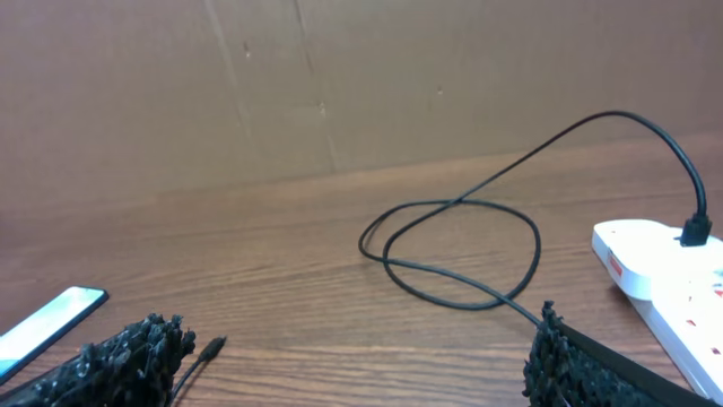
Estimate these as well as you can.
Operator: How far the fingers are from the black plug at (696,230)? Roughly is fine. Don't use digits.
Robot: Thirty centimetres
